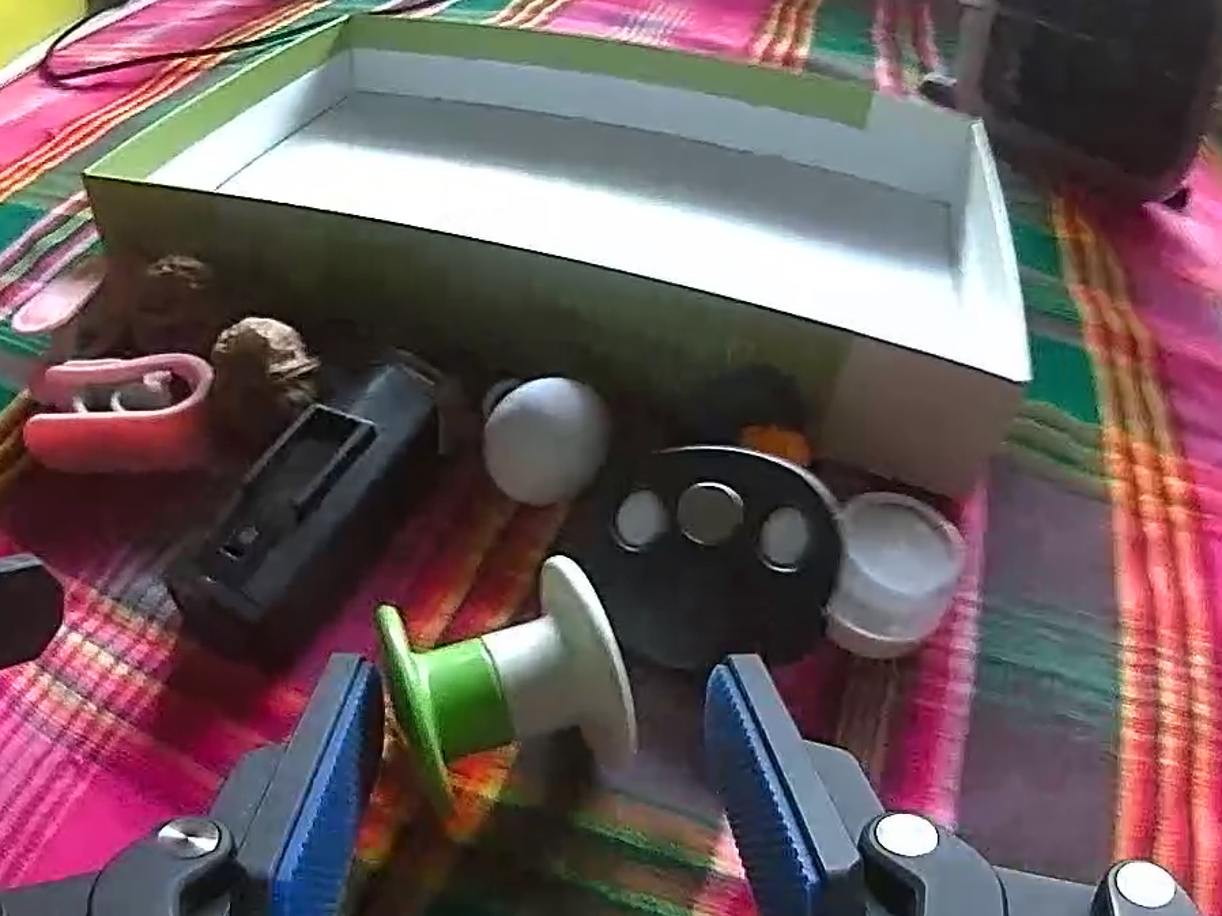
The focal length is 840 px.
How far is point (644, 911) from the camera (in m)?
0.113
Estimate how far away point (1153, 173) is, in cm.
26.4
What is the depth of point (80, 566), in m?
0.155
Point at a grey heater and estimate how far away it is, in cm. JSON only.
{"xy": [1102, 30], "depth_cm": 24.3}
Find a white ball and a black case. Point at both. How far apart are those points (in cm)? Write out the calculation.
White ball: at (545, 438), depth: about 15.5 cm
Black case: at (313, 527), depth: about 14.1 cm
Gap across the image: about 4.3 cm
Depth gap = 15.5 - 14.1 = 1.4 cm
Distance = sqrt(gap across the image^2 + depth gap^2) = sqrt(4.3^2 + 1.4^2) = 4.5 cm
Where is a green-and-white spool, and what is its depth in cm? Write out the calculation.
Position in the image: (510, 690)
Edges: (393, 717), (618, 651)
Size in the image = sqrt((618 - 393)^2 + (717 - 651)^2) = 234 px
Physical size: about 3.3 cm
Distance = focal length * physical size / size in the image = 840 * 3.3 / 234 = 11.8 cm
